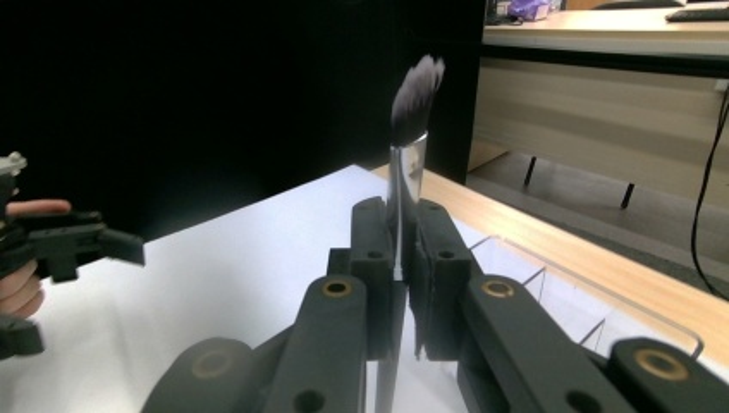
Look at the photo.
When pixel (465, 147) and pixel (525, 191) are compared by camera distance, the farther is pixel (525, 191).
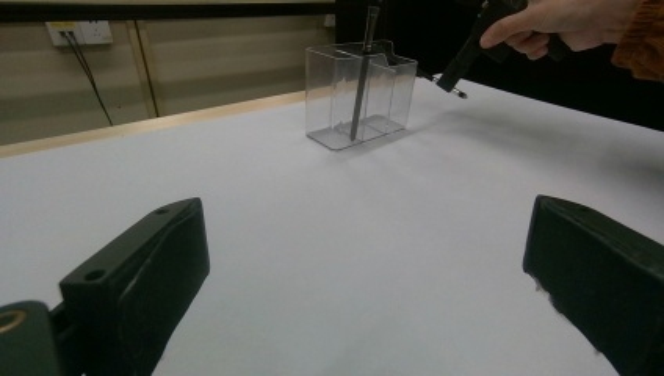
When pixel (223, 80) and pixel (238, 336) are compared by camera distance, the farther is pixel (223, 80).
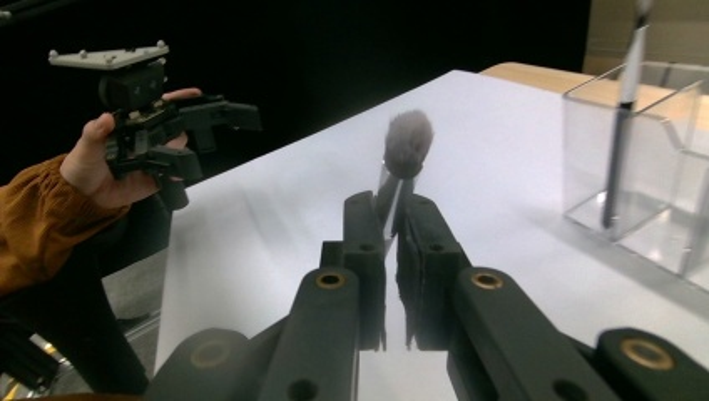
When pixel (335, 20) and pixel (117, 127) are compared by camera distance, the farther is pixel (335, 20).
